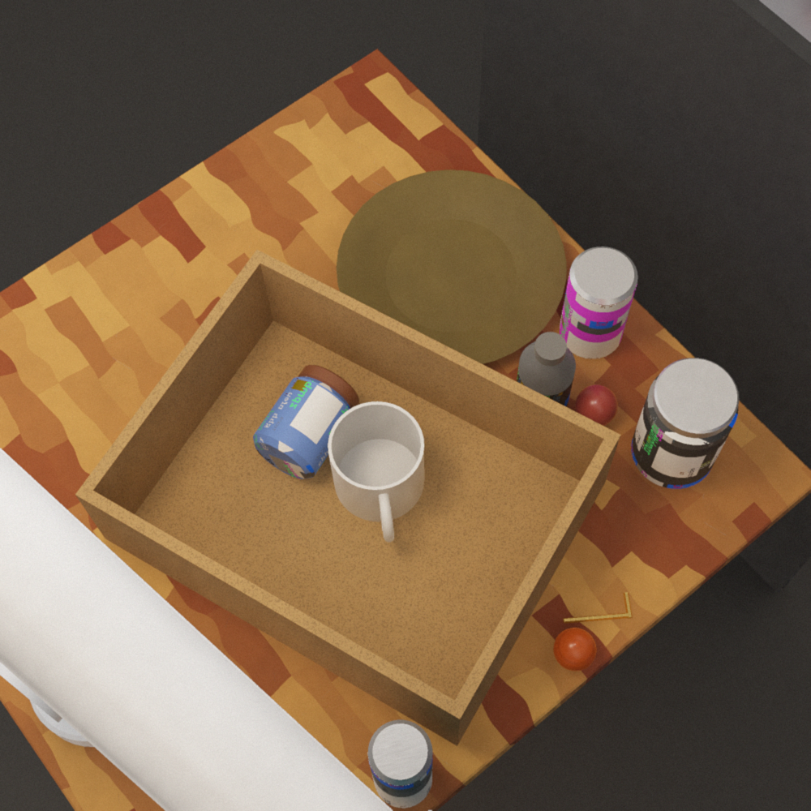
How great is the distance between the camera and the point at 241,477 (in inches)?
51.42

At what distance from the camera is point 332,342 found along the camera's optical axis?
52.97 inches

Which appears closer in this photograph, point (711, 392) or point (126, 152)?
point (711, 392)

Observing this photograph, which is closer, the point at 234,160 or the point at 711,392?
the point at 711,392

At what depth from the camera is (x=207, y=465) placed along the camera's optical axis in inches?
51.65

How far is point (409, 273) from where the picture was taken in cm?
140.3

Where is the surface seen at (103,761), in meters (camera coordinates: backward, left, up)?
(-1.191, 0.277, -0.327)

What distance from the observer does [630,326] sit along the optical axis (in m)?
1.375

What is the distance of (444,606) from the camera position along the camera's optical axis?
1.245 m

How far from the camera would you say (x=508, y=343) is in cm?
134.8

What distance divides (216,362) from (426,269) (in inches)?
10.21

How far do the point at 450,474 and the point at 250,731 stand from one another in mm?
734

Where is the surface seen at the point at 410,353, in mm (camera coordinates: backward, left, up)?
(-1262, -5, 51)

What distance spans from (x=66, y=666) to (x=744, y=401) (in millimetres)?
1307

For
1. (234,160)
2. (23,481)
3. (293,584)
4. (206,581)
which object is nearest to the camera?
(23,481)

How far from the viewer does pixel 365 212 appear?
1.416 m

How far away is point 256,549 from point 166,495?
0.358 ft
